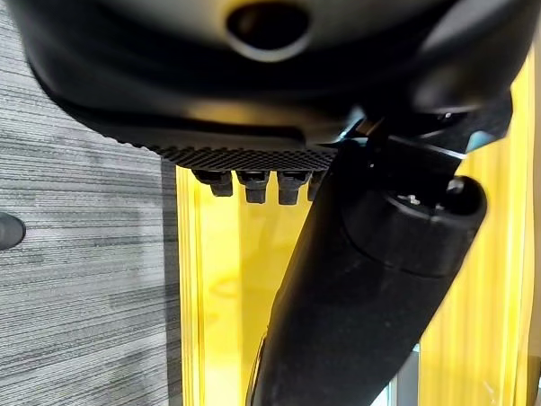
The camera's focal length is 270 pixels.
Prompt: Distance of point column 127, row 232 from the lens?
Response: 56.1 centimeters

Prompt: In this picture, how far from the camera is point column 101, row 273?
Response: 53.0 centimeters

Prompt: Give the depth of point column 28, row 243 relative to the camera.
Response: 46.3 centimeters

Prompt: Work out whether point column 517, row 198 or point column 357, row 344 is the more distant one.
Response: point column 517, row 198

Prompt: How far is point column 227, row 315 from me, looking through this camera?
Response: 48.0 centimeters

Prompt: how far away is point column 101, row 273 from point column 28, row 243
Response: 12.3 centimeters

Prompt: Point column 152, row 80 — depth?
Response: 5.2 centimeters

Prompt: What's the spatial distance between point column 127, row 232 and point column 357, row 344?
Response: 57.4 centimeters

